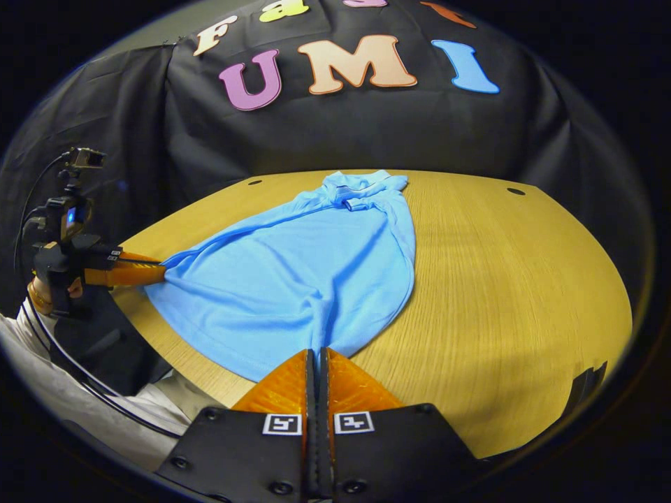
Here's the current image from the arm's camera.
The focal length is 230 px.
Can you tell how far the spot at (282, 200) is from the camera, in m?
0.501m
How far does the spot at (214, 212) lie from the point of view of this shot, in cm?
50.7cm
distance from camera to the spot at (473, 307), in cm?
17.8cm
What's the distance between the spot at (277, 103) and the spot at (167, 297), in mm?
785mm
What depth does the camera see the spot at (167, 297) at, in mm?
229mm
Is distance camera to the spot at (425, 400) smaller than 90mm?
No
